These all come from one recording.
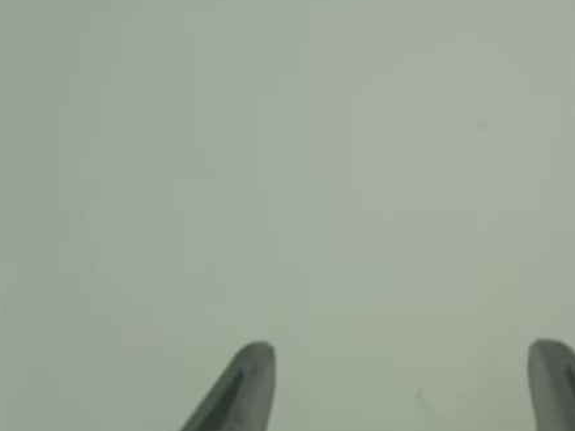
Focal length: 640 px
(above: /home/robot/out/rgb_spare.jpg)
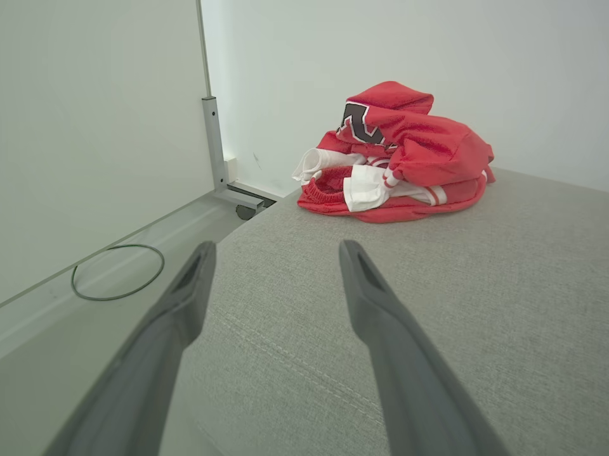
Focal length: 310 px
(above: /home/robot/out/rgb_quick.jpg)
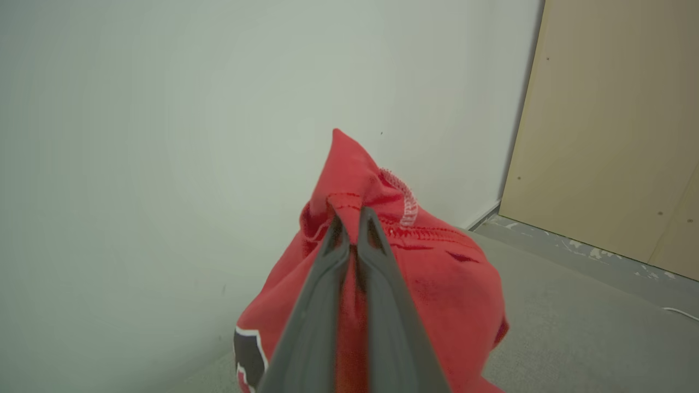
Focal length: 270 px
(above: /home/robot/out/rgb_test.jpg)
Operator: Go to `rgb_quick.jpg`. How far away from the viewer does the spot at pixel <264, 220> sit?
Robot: ~37.8 centimeters
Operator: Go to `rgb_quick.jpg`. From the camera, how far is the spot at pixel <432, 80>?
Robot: ~67.9 centimeters
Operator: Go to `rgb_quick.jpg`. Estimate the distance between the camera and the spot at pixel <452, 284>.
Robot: ~28.0 centimeters
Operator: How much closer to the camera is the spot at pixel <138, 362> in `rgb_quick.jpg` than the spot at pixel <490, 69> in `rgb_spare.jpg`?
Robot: 40.6 centimeters
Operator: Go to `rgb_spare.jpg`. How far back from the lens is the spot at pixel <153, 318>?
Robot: ~64.0 centimeters
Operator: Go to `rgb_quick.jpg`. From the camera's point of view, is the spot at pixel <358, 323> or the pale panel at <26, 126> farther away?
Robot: the pale panel at <26, 126>
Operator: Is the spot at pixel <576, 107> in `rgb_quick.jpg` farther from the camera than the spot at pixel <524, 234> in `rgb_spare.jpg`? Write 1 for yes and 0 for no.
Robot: 1
